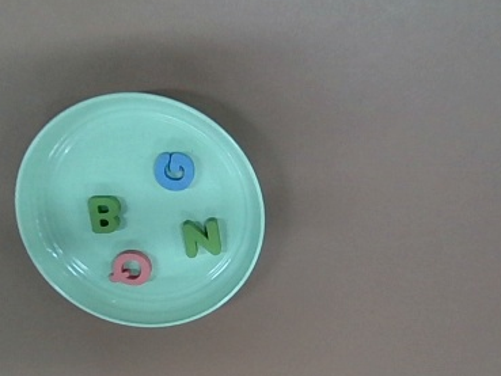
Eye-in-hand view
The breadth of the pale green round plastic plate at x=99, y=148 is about 0.196 m.
